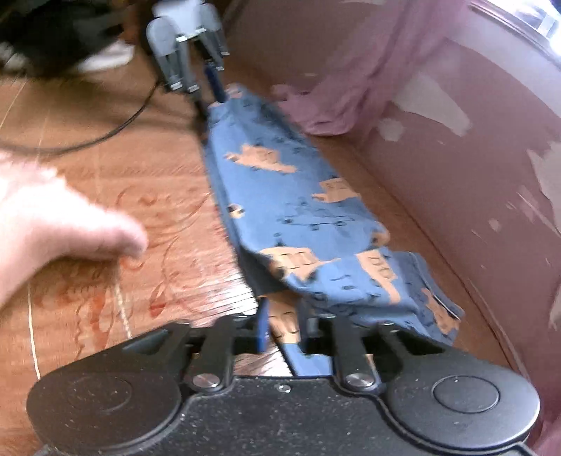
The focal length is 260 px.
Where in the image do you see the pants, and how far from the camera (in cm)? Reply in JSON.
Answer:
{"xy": [290, 196], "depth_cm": 29.5}

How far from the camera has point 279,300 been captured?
199 mm

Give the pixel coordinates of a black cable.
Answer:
[108,136]

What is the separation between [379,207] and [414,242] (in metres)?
0.092

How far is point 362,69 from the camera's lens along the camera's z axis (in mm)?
526

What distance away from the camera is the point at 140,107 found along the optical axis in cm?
27.8

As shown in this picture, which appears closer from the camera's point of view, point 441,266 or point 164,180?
point 164,180

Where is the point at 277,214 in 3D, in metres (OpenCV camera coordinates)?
(-0.008, -0.028, 0.260)

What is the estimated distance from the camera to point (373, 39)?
1.567 ft

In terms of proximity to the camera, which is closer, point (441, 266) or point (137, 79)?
point (137, 79)

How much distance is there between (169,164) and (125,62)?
0.347 meters

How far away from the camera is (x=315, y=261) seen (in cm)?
23.1

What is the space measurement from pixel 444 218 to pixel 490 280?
0.626 feet

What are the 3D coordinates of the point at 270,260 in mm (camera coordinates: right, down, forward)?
(-11, 14, 205)

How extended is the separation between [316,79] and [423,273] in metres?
0.687

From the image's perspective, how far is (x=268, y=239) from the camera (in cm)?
23.0

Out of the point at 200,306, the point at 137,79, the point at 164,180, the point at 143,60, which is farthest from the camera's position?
the point at 143,60

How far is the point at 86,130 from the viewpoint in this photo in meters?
0.202

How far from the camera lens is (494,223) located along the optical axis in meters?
0.452

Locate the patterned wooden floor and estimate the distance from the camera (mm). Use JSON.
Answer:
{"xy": [140, 196], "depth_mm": 195}
